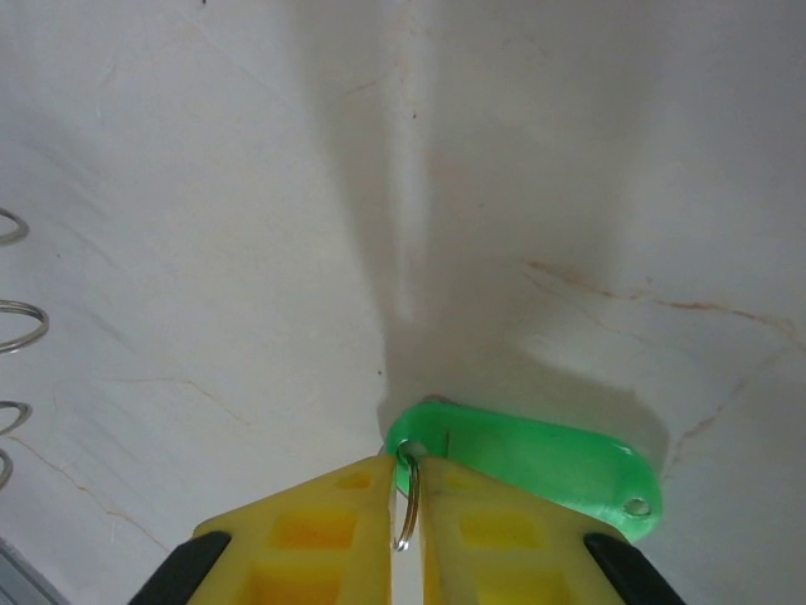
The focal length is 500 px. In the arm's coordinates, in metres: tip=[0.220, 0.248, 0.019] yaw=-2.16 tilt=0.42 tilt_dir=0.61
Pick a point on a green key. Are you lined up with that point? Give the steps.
Green key: at (530, 459)
Going straight down, the gripper lands at: (421, 458)
Offset right in the image: about 0.021 m
Offset up in the image: about 0.008 m
Image right, in the arm's axes = (cos(yaw), sin(yaw)) = (cos(-2.16), sin(-2.16)) = (-0.556, -0.831)
Image up, in the arm's axes = (-sin(yaw), cos(yaw)) = (0.831, -0.556)
Move = offset right * image right + offset up * image up = 0.021 * (-0.556, -0.831) + 0.008 * (0.831, -0.556) = (-0.005, -0.022) m
Goal = tip + move = (0.220, 0.248) + (-0.005, -0.022) = (0.215, 0.226) m
Length of the move = sqrt((-0.005)^2 + (-0.022)^2) = 0.023 m
Lined up (within 0.02 m)? 0.023 >= 0.02, so no
